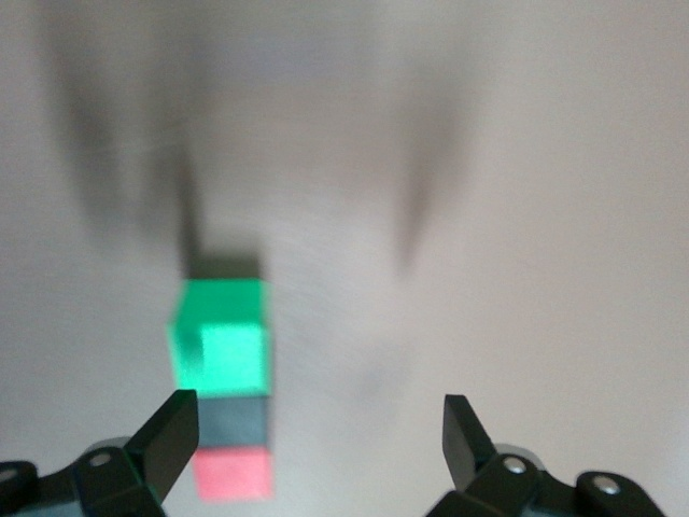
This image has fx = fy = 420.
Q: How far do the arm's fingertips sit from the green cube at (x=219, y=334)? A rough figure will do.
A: 5 cm.
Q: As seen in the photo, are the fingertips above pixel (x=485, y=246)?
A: No.
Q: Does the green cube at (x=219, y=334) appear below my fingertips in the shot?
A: No.
